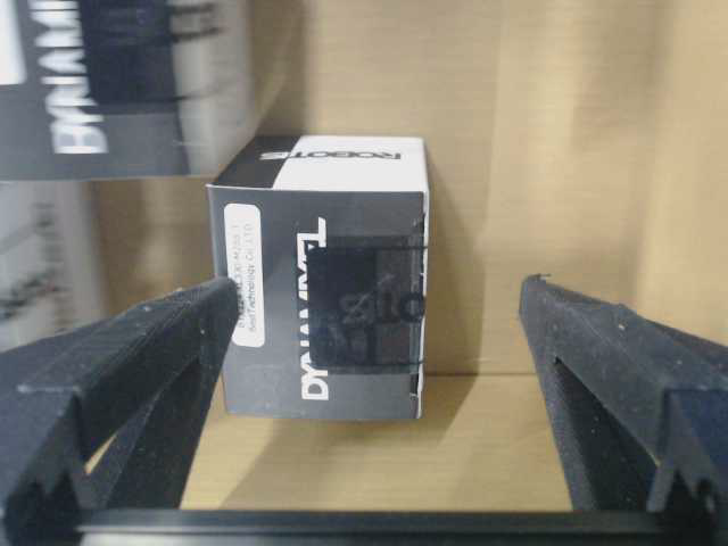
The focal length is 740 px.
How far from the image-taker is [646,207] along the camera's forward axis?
199 millimetres

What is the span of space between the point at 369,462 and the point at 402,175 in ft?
0.252

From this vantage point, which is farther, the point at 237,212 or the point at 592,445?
the point at 237,212

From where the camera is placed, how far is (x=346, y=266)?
6.28 inches

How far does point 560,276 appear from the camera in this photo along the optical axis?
21.9 cm

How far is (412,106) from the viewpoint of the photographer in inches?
7.85

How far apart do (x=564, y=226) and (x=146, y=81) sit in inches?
4.84

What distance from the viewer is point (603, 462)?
4.82 inches

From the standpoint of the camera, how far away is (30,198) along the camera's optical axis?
0.601ft

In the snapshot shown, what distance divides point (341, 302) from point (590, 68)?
0.307 feet

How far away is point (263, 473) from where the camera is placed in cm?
19.1

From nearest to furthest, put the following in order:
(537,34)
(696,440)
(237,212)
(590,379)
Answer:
(696,440)
(590,379)
(237,212)
(537,34)

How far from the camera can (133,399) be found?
10.4cm

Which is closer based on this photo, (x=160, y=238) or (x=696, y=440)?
(x=696, y=440)

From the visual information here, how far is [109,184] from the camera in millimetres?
210

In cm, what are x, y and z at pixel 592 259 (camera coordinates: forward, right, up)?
(21.6, 6.8, 0.7)

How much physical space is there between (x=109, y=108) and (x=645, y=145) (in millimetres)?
137

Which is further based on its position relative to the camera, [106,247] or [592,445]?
[106,247]

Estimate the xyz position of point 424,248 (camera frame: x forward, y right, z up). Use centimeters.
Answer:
(15.8, 1.4, 0.7)

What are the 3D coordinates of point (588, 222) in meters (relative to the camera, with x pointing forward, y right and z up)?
(0.211, 0.065, 0.017)

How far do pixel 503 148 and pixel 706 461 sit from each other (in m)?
0.134

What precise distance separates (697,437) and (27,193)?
159 mm

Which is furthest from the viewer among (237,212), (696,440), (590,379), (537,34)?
(537,34)
